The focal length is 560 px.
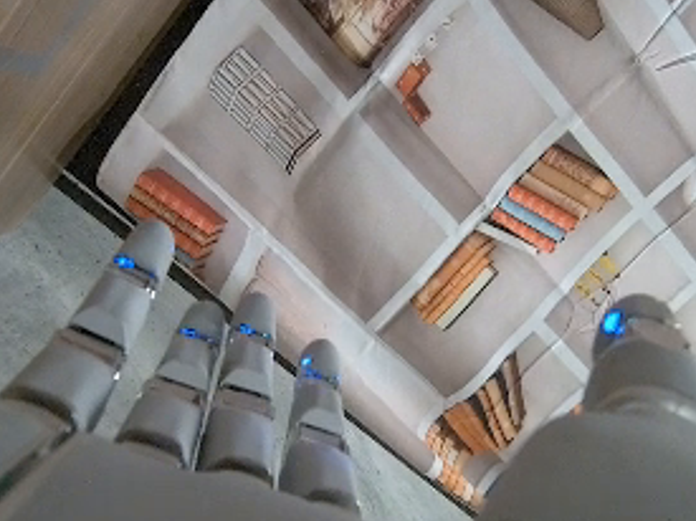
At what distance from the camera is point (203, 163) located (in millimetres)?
700

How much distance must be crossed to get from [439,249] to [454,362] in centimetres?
15.2

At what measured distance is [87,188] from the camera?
725mm

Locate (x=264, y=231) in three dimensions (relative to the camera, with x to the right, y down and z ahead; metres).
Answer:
(-0.108, -0.031, 0.733)

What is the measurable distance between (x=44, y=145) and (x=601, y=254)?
2.254ft

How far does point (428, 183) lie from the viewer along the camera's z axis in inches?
28.56

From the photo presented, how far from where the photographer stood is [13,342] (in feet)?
1.885

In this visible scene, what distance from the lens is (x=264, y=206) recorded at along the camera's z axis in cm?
73.1

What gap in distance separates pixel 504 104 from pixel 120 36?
44.3cm

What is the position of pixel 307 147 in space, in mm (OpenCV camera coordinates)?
(-50, -125, 719)

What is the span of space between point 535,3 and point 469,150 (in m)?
0.165

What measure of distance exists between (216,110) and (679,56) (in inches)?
22.16

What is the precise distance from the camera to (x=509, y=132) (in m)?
0.731

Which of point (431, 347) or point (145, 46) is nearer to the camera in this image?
point (145, 46)

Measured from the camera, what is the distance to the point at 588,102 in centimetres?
72.7

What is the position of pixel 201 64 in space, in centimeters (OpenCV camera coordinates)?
(-16.8, -20.3, 67.5)

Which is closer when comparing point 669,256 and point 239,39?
point 239,39

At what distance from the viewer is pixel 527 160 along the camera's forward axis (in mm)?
739

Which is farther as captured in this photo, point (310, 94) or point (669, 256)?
point (669, 256)

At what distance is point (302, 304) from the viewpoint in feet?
2.477
